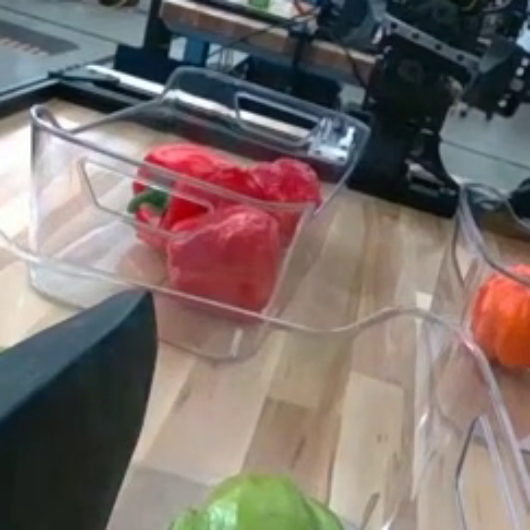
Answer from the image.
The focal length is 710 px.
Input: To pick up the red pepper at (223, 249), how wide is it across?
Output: Somewhere near 6.7 cm.
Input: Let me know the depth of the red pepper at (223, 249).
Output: Looks like 42.9 cm.
